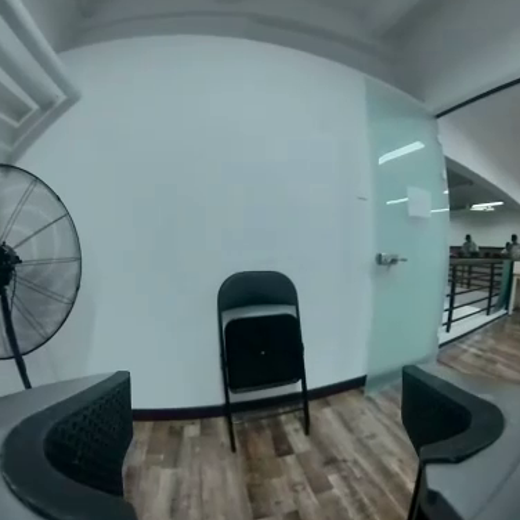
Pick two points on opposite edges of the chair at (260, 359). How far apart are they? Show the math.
Real span ≈ 45.3 cm
Edges: (221, 363), (303, 356)
Apparent span = √((303 − 221)² + (363 − 356)²) = 82 px
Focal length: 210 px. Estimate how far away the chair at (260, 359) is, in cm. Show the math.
Distance = focal length × real span / apparent span = 210 × 45.3 / 82 = 116.0 cm
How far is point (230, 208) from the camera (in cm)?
108.4
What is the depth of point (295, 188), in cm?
116.9
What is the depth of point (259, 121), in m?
1.06
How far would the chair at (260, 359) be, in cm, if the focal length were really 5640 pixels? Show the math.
Distance = focal length × real span / apparent span = 5640 × 45.3 / 82 = 3115.8 cm
